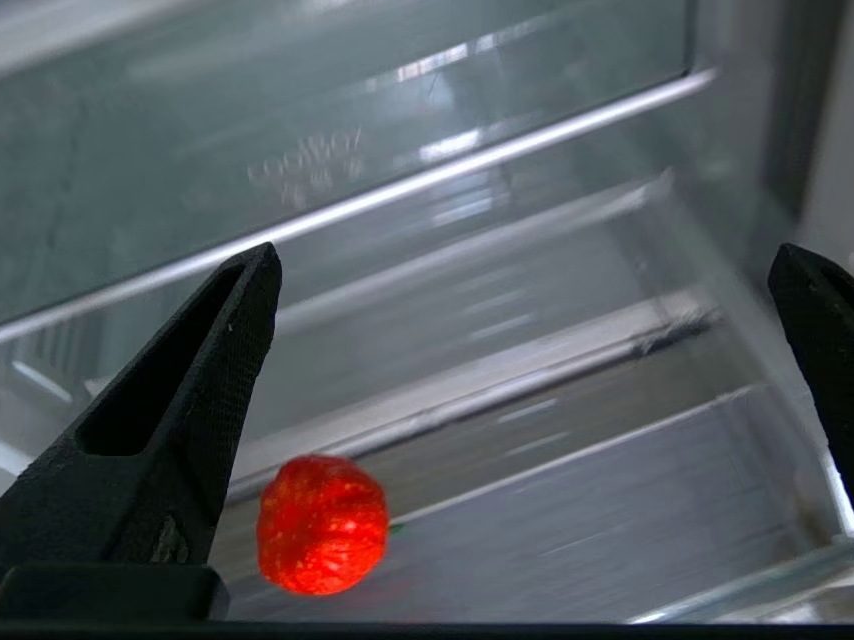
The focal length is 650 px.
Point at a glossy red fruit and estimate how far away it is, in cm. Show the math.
Position in the image: (324, 511)
Endpoints: (315, 594), (329, 457)
Size in the image = sqrt((329 - 315)^2 + (594 - 457)^2) = 138 px
True size: about 8.0 cm
Distance = focal length * true size / size in the image = 650 * 8.0 / 138 = 37.7 cm
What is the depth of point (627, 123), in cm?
44.8
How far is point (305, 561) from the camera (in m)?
0.388
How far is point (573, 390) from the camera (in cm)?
52.5
